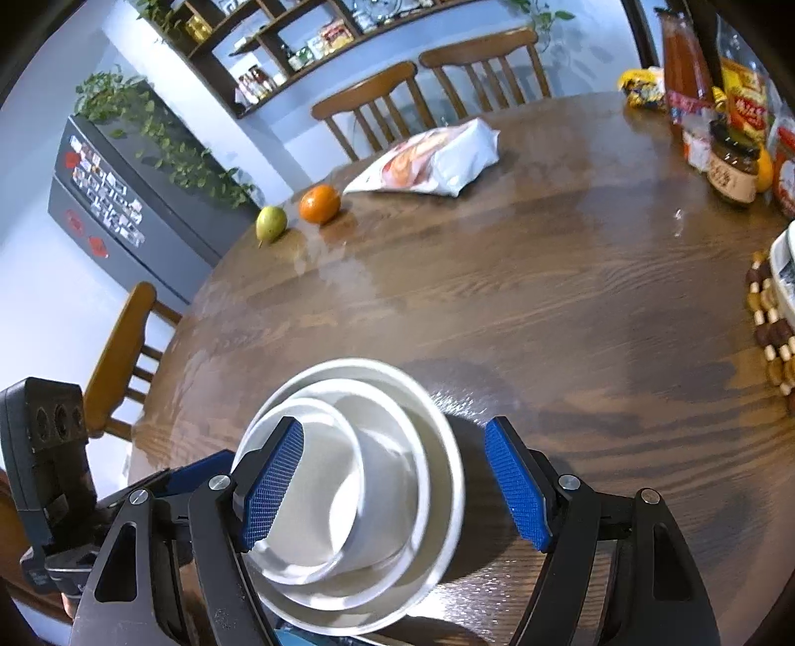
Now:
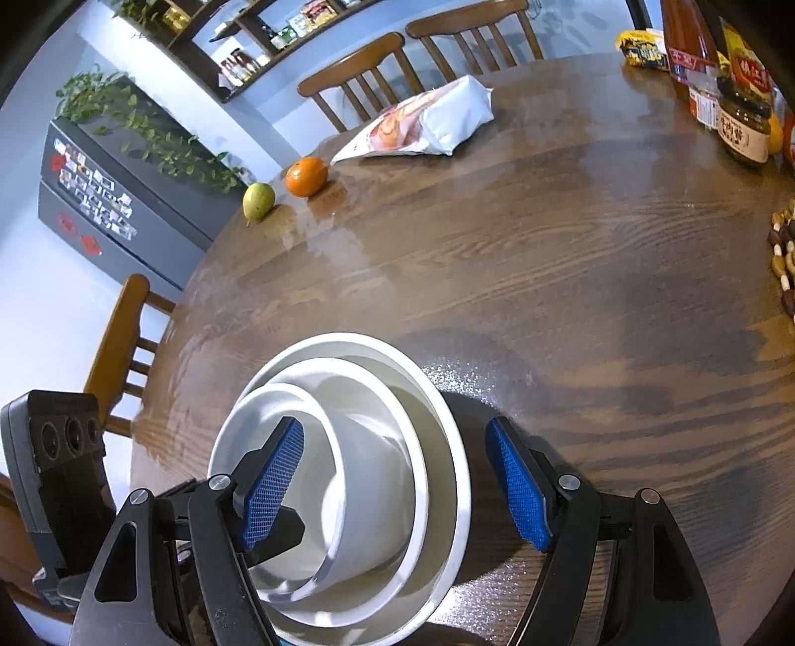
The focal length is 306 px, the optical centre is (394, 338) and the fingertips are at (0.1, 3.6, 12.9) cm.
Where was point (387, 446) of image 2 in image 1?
[393, 458]
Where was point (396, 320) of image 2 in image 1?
[401, 348]
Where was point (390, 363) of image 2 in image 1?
[399, 385]
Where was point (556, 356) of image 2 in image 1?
[541, 385]
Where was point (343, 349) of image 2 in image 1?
[357, 372]
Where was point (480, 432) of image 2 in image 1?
[474, 449]
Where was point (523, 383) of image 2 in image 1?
[511, 408]
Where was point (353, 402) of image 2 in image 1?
[364, 419]
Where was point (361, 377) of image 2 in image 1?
[376, 397]
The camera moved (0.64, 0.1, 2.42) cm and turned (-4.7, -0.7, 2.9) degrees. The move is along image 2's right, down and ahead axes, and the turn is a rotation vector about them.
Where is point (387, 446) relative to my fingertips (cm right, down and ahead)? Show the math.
Same point in image 1: (393, 458)
Lens distortion: too large to triangulate
Estimated depth ≈ 11.5 cm
Right of the camera = (x - centre x) * depth / focal length = (387 - 394) * 11.5 / 306 = -0.3 cm
Down from the camera = (y - centre y) * depth / focal length = (446 - 338) * 11.5 / 306 = 4.1 cm
From the fingertips = (right, down, depth) - fingertips = (-0.3, 4.1, 11.5) - (0.1, 3.6, 12.9) = (-0.4, 0.5, -1.4) cm
Would the fingertips close on that exact spot? yes
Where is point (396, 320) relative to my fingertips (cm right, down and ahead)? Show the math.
Same point in image 1: (401, 348)
Lens distortion: small
With the camera's turn undone = (401, 348) rotated by (4.7, 0.7, -2.9) degrees = (405, 322)
Disparity in x = 405 - 396 = 9 px, too small to triangulate
Estimated depth ≈ 20.0 cm
Right of the camera = (x - centre x) * depth / focal length = (396 - 394) * 20.0 / 306 = 0.1 cm
Down from the camera = (y - centre y) * depth / focal length = (320 - 338) * 20.0 / 306 = -1.2 cm
From the fingertips = (right, down, depth) - fingertips = (0.1, -1.2, 20.0) - (0.1, 3.6, 12.9) = (0.0, -4.8, 7.1) cm
Would the fingertips close on that exact spot? no
